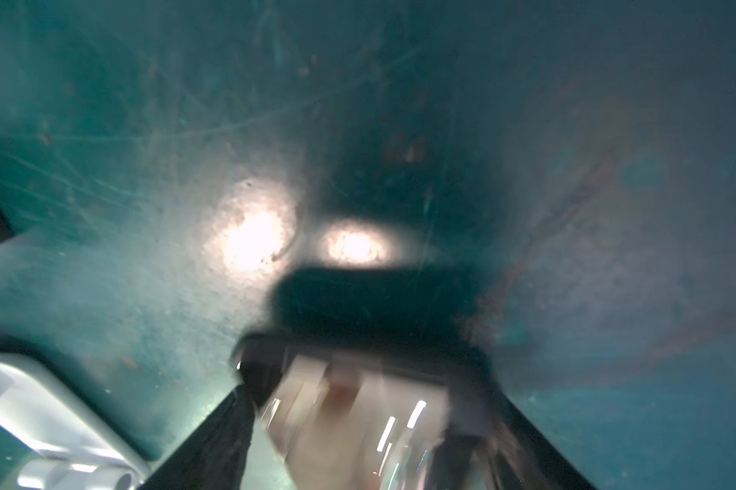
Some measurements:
How far forward is the white lipped stand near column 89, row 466, measured from the fingertips along where the gripper points? Round it.
3 cm

Which side of the fingers is the white lipped stand on, and how far over? Round it.
Left by 16 cm

